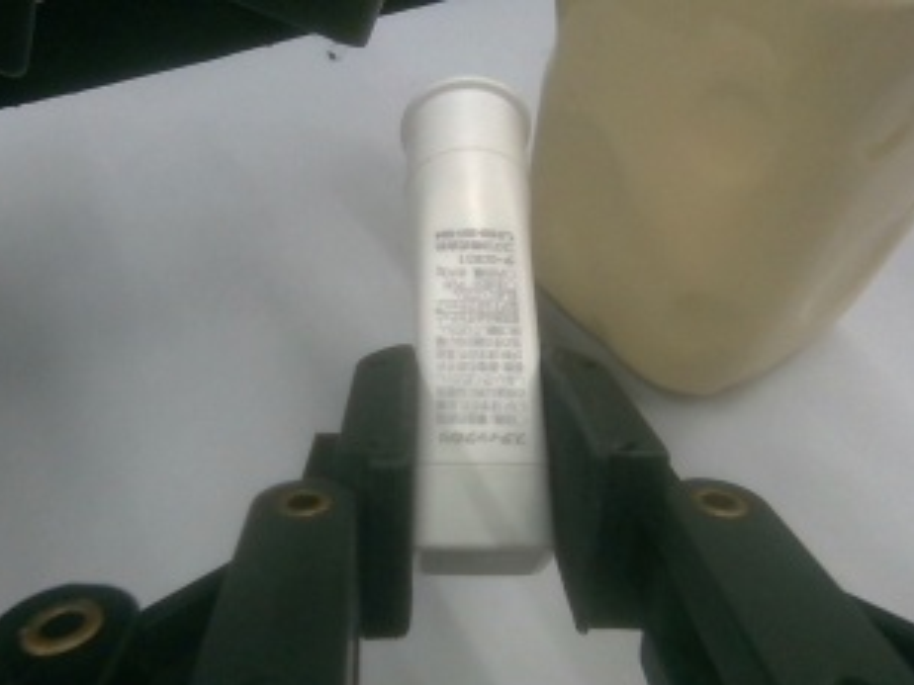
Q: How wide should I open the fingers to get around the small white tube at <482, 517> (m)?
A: 0.015 metres
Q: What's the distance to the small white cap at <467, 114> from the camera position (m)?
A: 0.100 metres
